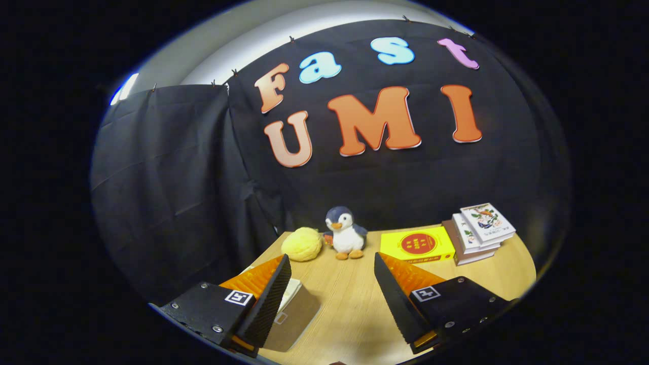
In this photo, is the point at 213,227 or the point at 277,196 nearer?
the point at 213,227

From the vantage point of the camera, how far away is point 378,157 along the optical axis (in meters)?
0.68

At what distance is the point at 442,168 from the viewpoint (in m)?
0.58

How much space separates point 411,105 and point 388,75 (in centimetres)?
19.4

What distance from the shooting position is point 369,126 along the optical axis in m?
0.65

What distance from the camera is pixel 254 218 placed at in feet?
3.17

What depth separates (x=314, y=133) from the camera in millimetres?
766

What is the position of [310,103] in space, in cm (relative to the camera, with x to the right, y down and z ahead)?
(-9.6, -49.0, 72.2)

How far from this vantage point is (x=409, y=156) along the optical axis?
62.7 cm

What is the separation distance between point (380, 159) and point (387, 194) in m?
0.18

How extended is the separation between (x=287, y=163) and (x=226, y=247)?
0.68 m

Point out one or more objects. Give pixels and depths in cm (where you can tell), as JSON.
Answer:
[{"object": "wall", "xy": [167, 192]}, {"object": "flat carton", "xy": [418, 244], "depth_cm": 46.0}, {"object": "penguin toy", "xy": [345, 232], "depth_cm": 55.2}, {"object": "round plush", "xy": [302, 244], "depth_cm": 55.7}, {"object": "table", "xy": [345, 309], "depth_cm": 31.9}, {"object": "flat box", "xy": [294, 317]}]

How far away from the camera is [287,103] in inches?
30.22

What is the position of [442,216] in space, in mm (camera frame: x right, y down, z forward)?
(523, 144, 633)

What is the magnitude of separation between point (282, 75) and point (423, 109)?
0.79 metres

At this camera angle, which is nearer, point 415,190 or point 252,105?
point 415,190

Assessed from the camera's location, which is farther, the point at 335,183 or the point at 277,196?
the point at 277,196

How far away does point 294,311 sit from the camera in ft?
0.78
